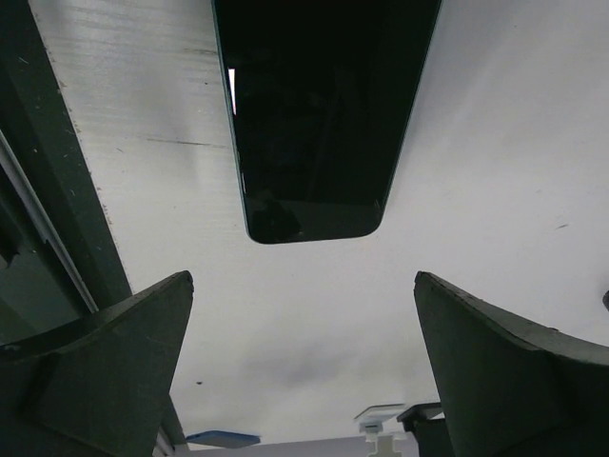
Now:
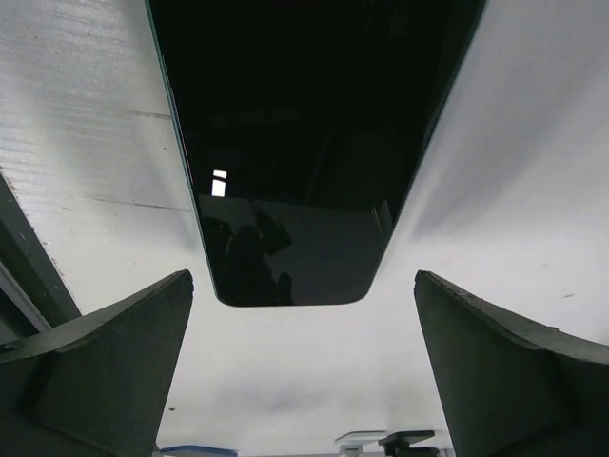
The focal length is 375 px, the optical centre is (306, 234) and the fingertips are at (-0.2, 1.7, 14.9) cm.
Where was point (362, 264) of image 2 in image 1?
[373, 187]
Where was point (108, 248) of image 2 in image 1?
[153, 192]
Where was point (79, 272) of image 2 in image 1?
[125, 220]
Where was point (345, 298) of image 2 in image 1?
[361, 231]
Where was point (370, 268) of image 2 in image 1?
[381, 194]
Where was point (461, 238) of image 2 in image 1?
[460, 168]
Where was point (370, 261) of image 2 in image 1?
[381, 185]
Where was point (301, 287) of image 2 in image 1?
[320, 220]
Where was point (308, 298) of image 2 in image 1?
[328, 232]
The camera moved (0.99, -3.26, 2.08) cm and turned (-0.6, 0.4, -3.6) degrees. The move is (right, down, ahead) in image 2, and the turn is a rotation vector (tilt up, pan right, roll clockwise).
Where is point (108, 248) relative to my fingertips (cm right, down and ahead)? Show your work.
Match in image 1: (153, 192)
Lens distortion: small
Corrected for the turn = (153, 192) rotated by (0.6, -0.4, 3.6) degrees = (153, 178)
Shift in y = 178 - 248 = -70 px
Pixels from centre = 178 - 234 = -56 px
Depth = (focal length · move down - pixels from centre · move ahead) / shift = (375 · (-3.26) - (-56) · 2.08) / (-70) = (-1222.5 - (-116.48)) / (-70) = -1106.02 / (-70) = 15.8 cm
Right of the camera = (x - centre x) · depth / focal length = (108 - 306) · 15.8 / 375 = -8.3 cm
Down from the camera = (y - centre y) · depth / focal length = (248 - 234) · 15.8 / 375 = 0.6 cm
Offset = (right, down, depth) - fingertips = (-8.3, 0.6, 15.8) - (-0.2, 1.7, 14.9) = (-8.1, -1.1, 0.9) cm
Between the fingers? no
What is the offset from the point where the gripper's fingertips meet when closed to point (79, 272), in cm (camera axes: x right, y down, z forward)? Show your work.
Match in image 1: (125, 220)
Lens distortion: small
Corrected for the turn = (125, 220) rotated by (0.6, -0.4, 3.6) degrees = (123, 205)
Shift in y = 205 - 272 = -67 px
Pixels from centre = 205 - 234 = -29 px
Depth = (focal length · move down - pixels from centre · move ahead) / shift = (375 · (-3.26) - (-29) · 2.08) / (-67) = (-1222.5 - (-60.32)) / (-67) = -1162.18 / (-67) = 17.3 cm
Right of the camera = (x - centre x) · depth / focal length = (79 - 306) · 17.3 / 375 = -10.5 cm
Down from the camera = (y - centre y) · depth / focal length = (272 - 234) · 17.3 / 375 = 1.8 cm
Offset = (right, down, depth) - fingertips = (-10.5, 1.8, 17.3) - (-0.2, 1.7, 14.9) = (-10.3, 0.1, 2.4) cm
Between the fingers? no
